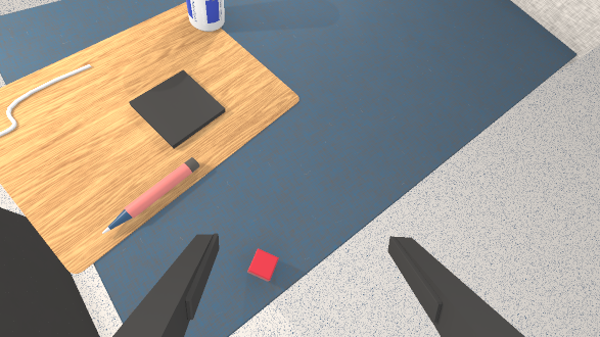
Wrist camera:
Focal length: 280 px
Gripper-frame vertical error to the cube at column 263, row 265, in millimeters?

159 down

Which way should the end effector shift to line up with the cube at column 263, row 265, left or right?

left

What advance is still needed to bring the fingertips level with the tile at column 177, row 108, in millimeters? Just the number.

353

